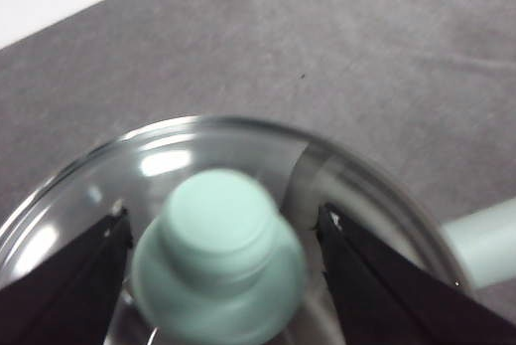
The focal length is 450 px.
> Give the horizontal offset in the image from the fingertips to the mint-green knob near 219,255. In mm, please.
2 millimetres left
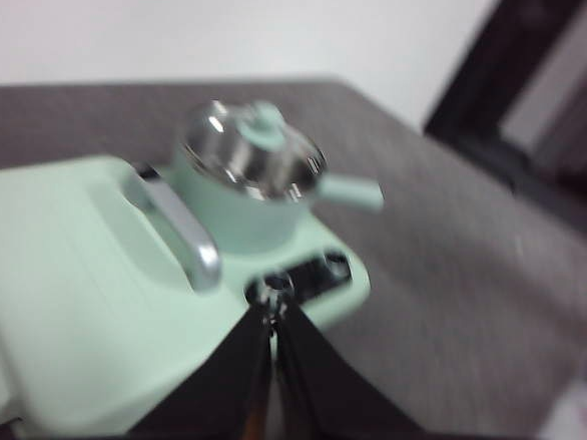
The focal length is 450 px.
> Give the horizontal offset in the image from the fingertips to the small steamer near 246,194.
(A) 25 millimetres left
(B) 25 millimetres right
A
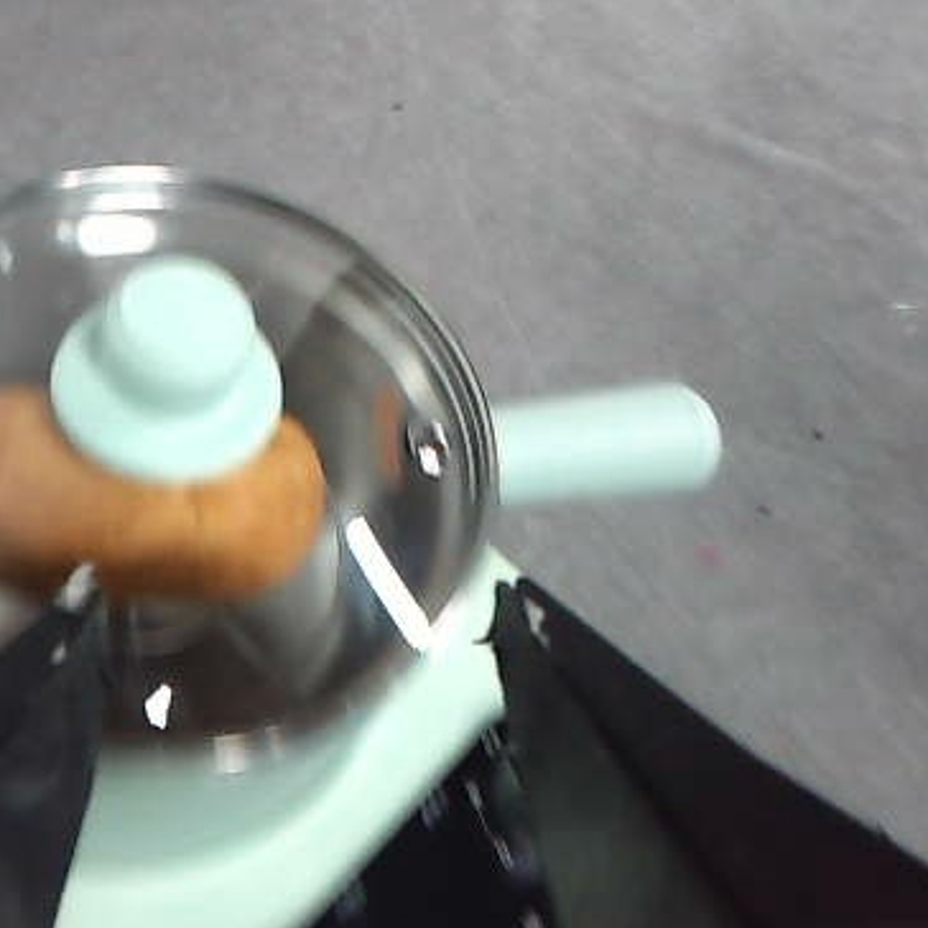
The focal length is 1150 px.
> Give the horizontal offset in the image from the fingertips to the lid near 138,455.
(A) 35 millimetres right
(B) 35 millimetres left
B
